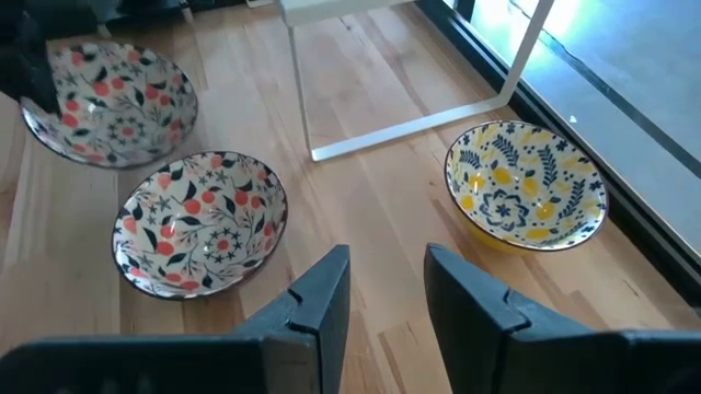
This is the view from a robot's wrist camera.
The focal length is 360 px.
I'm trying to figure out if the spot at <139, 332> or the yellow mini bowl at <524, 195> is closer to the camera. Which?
spot at <139, 332>

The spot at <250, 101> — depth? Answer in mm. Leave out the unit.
396

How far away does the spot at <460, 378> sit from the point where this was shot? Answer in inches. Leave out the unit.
3.1

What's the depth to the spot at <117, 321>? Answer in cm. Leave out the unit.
26.3

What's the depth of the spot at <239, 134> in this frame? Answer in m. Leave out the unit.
0.369

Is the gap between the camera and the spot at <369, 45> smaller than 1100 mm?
yes

